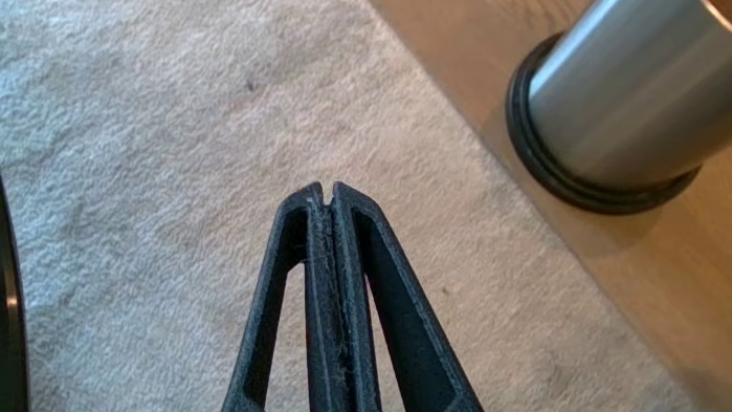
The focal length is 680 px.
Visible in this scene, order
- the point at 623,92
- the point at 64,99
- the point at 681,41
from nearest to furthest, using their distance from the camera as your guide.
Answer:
the point at 681,41 → the point at 623,92 → the point at 64,99

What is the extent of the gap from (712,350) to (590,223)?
180 millimetres

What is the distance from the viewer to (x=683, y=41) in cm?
55.7

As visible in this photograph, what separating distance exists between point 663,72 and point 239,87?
0.425 m

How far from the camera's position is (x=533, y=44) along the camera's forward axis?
2.838 ft

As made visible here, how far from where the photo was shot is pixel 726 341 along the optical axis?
774 millimetres

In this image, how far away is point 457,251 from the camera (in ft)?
2.479

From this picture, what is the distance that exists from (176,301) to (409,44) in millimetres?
405

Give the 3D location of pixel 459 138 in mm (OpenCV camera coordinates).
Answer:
(101, -74, 799)

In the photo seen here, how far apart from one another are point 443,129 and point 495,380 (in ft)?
0.922

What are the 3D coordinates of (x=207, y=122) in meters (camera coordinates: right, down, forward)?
(-0.179, -0.094, 0.758)

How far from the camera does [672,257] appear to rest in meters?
0.796

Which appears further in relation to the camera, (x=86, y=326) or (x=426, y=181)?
(x=426, y=181)

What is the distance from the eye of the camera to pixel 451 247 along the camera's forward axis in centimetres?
75.6

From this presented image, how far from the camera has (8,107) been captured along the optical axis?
2.383 ft

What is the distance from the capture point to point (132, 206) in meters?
0.713

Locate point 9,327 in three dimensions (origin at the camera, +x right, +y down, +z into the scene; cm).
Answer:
(-13.4, 4.6, 24.0)

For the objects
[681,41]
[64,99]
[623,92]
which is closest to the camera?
[681,41]

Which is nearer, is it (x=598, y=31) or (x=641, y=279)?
(x=598, y=31)

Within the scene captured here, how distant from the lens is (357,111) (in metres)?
0.790

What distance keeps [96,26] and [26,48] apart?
85mm

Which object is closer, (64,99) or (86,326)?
(86,326)

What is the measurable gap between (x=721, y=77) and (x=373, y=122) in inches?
13.63
